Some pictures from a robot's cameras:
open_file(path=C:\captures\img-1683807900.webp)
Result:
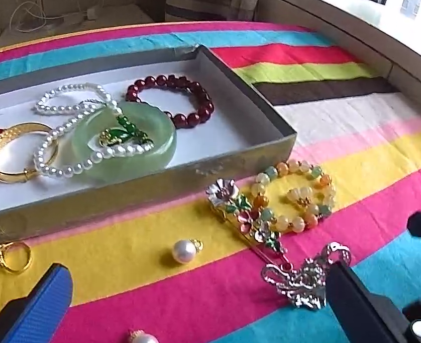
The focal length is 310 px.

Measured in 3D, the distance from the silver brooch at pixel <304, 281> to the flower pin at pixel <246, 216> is 5.5 centimetres.
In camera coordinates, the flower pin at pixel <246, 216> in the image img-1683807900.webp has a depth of 19.3 centimetres.
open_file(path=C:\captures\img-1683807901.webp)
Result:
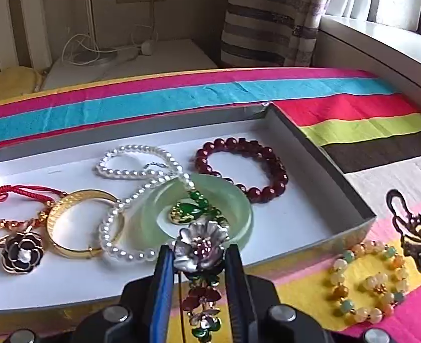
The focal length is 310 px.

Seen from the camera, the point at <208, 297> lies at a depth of 11.9 centimetres.
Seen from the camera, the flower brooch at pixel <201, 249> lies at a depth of 12.2 centimetres.
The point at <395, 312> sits 16.9 centimetres from the camera.
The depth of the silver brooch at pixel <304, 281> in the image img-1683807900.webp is 16.3 centimetres.
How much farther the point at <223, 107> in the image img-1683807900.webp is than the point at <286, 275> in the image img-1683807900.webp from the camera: 11.8 centimetres.
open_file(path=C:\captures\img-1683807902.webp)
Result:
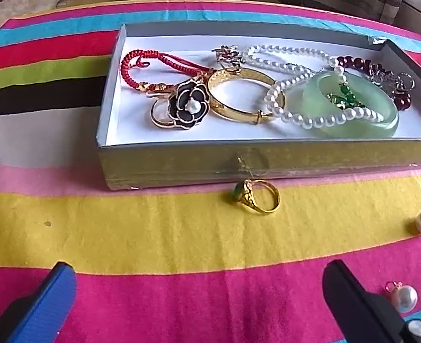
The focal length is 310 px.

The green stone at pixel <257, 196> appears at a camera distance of 16.8 centimetres.
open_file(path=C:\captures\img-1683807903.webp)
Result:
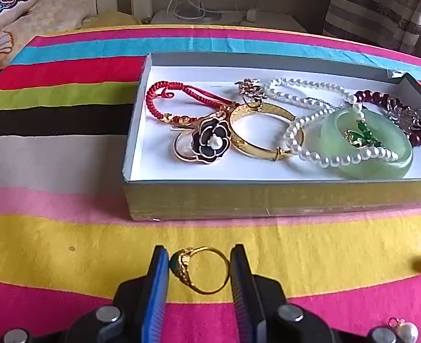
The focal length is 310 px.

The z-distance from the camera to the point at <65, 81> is 29.8 centimetres.
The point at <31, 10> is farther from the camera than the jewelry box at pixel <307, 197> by 59.6 centimetres.
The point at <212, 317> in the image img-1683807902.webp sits 12.1 centimetres from the camera.
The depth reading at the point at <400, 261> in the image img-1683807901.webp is 19.3 centimetres.
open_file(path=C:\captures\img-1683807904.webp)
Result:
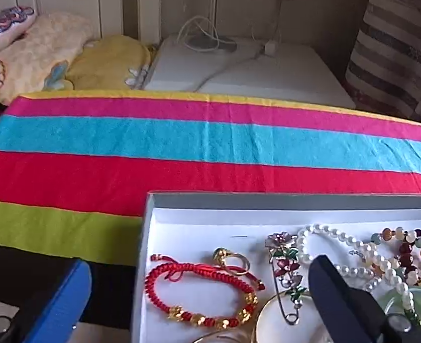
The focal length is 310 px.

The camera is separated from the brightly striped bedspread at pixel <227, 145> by 30.0 centimetres.
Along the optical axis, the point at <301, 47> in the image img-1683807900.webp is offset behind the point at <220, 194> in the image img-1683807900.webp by 26.3 centimetres.
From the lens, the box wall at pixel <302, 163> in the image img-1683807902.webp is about 16.6 centimetres away.
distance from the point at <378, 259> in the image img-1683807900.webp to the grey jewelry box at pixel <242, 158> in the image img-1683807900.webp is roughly 12.2 centimetres
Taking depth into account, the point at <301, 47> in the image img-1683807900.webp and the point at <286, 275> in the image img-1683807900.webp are 40.5 centimetres apart.
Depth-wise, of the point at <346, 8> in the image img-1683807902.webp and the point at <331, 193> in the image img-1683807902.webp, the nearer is the point at <331, 193> in the image img-1683807902.webp.
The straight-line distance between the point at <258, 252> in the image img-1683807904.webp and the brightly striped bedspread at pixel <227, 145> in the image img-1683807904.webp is 12.4 centimetres.
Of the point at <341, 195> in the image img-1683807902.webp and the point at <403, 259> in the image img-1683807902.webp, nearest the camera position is the point at <403, 259> in the image img-1683807902.webp.
